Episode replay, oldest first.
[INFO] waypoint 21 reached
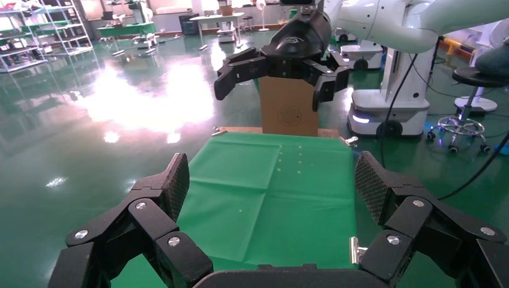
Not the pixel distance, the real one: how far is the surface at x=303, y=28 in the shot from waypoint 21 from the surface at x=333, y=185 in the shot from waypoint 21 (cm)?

It comes to 59.7 centimetres.

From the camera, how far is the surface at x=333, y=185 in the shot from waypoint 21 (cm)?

Depth: 82.6 centimetres.

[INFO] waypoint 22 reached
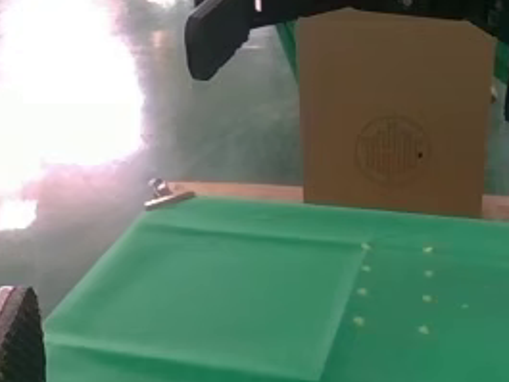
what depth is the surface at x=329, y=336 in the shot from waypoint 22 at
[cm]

Close to 85.5 centimetres.

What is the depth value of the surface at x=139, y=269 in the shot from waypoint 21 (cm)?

Roughly 56.8 centimetres from the viewpoint.

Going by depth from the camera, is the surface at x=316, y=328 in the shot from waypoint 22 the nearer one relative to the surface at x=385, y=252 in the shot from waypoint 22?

Yes

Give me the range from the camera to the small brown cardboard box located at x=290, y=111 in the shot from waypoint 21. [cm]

I'd say 179.3 centimetres.

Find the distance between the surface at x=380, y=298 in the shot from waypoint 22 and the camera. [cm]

That's 91.8 centimetres.

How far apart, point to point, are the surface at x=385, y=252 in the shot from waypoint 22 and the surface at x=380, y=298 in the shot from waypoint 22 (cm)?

I'd say 9.8 centimetres.

